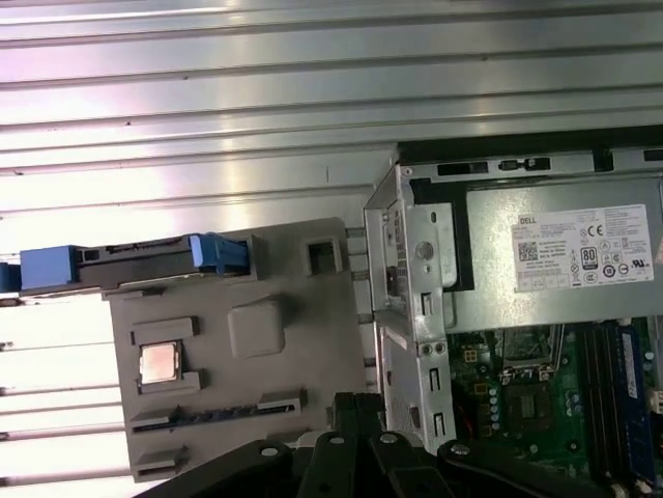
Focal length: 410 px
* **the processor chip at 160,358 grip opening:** 3.4 centimetres.
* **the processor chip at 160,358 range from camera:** 35.6 centimetres.
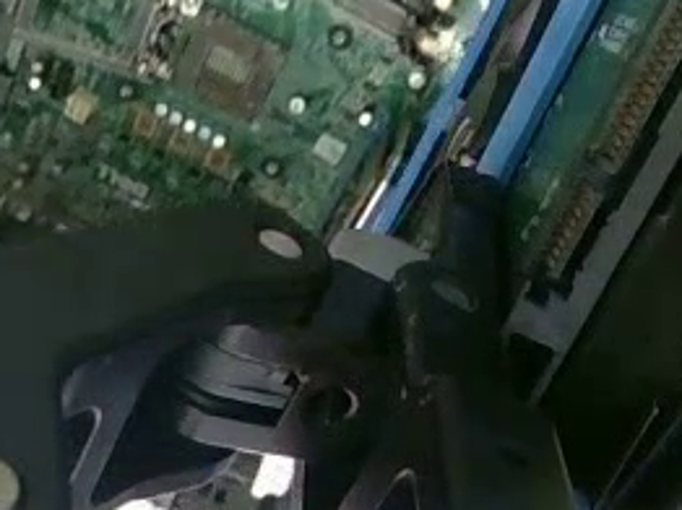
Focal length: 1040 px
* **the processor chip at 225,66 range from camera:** 46.9 centimetres.
